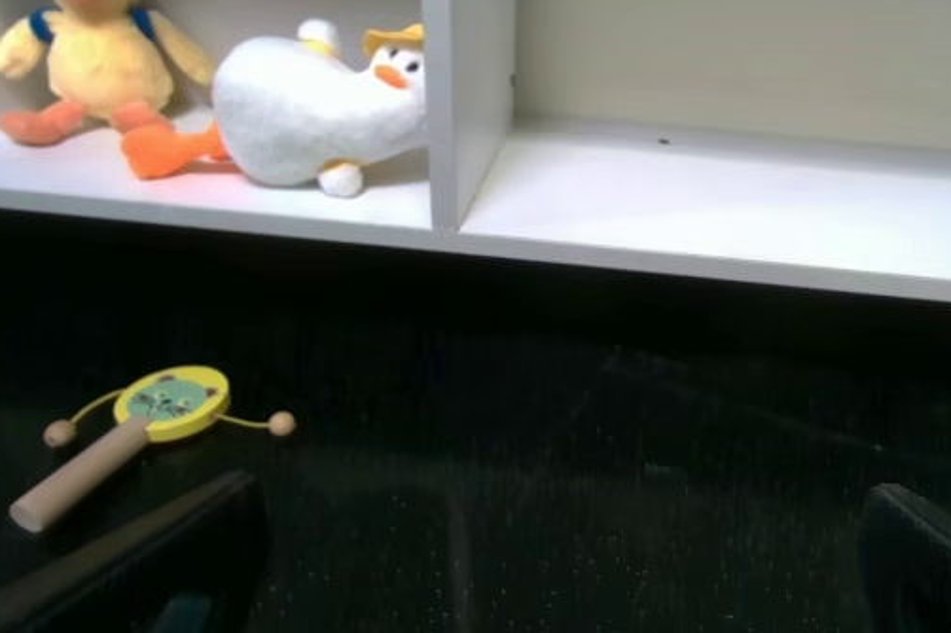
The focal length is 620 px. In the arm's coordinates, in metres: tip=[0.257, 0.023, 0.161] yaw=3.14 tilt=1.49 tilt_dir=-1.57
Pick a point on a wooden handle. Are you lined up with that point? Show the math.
Wooden handle: pixel (59, 491)
Going straight down, the gripper lands: below the image
Offset right in the image ≈ -0.206 m
Offset up in the image ≈ 0.100 m
Image right, in the arm's axes = (cos(yaw), sin(yaw)) = (cos(3.14), sin(3.14)) = (-1.000, 0.002)
Image up, in the arm's axes = (-sin(yaw), cos(yaw)) = (-0.002, -1.000)
Move = offset right · image right + offset up · image up = -0.206 · (-1.000, 0.002) + 0.100 · (-0.002, -1.000) = (0.206, -0.100) m
Target = tip + move = (0.257, 0.023) + (0.206, -0.100) = (0.463, -0.077) m
Distance to move = √(0.206² + (-0.100)²) = 0.229 m
Lined up (within 0.02 m)? 0.229 ≥ 0.02, so no
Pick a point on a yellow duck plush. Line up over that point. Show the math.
Yellow duck plush: pixel (101, 36)
Going straight down, the gripper lands: below the image
Offset right in the image ≈ -0.290 m
Offset up in the image ≈ 0.330 m
Image right, in the arm's axes = (cos(yaw), sin(yaw)) = (cos(3.14), sin(3.14)) = (-1.000, 0.002)
Image up, in the arm's axes = (-sin(yaw), cos(yaw)) = (-0.002, -1.000)
Move = offset right · image right + offset up · image up = -0.290 · (-1.000, 0.002) + 0.330 · (-0.002, -1.000) = (0.289, -0.331) m
Target = tip + move = (0.257, 0.023) + (0.289, -0.331) = (0.546, -0.308) m
Distance to move = √(0.289² + (-0.331)²) = 0.439 m
Lined up before the move (within 0.02 m)? 0.439 ≥ 0.02, so no
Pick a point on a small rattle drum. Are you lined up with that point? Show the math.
Small rattle drum: pixel (173, 404)
Going straight down, the gripper lands: below the image
Offset right in the image ≈ -0.191 m
Offset up in the image ≈ 0.157 m
Image right, in the arm's axes = (cos(yaw), sin(yaw)) = (cos(3.14), sin(3.14)) = (-1.000, 0.002)
Image up, in the arm's axes = (-sin(yaw), cos(yaw)) = (-0.002, -1.000)
Move = offset right · image right + offset up · image up = -0.191 · (-1.000, 0.002) + 0.157 · (-0.002, -1.000) = (0.191, -0.157) m
Target = tip + move = (0.257, 0.023) + (0.191, -0.157) = (0.448, -0.134) m
Distance to move = √(0.191² + (-0.157)²) = 0.247 m
Lined up (within 0.02 m)? 0.247 ≥ 0.02, so no
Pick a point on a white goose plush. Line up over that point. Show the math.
White goose plush: pixel (315, 120)
Going straight down, the gripper lands: below the image
Offset right in the image ≈ -0.133 m
Offset up in the image ≈ 0.250 m
Image right, in the arm's axes = (cos(yaw), sin(yaw)) = (cos(3.14), sin(3.14)) = (-1.000, 0.002)
Image up, in the arm's axes = (-sin(yaw), cos(yaw)) = (-0.002, -1.000)
Move = offset right · image right + offset up · image up = -0.133 · (-1.000, 0.002) + 0.250 · (-0.002, -1.000) = (0.133, -0.250) m
Target = tip + move = (0.257, 0.023) + (0.133, -0.250) = (0.390, -0.227) m
Distance to move = √(0.133² + (-0.250)²) = 0.283 m
Lined up before the move (within 0.02 m)? 0.283 ≥ 0.02, so no
